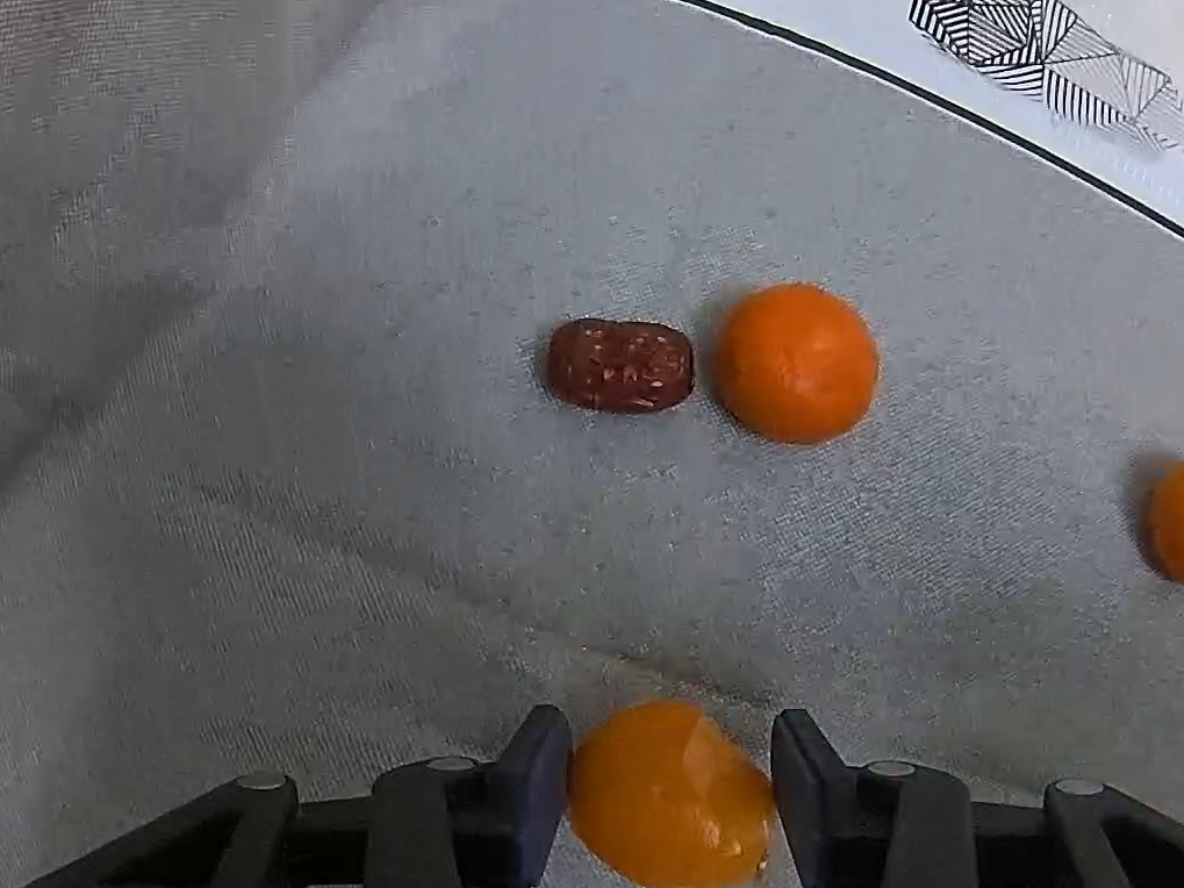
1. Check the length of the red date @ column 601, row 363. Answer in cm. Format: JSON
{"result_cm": 3.3}
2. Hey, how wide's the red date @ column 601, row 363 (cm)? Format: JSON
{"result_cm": 2.1}
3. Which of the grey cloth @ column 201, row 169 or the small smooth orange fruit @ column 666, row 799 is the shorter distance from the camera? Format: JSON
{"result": "small smooth orange fruit"}
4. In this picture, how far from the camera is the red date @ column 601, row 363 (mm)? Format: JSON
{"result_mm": 189}
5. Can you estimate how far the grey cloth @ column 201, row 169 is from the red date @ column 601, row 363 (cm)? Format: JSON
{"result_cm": 11.4}
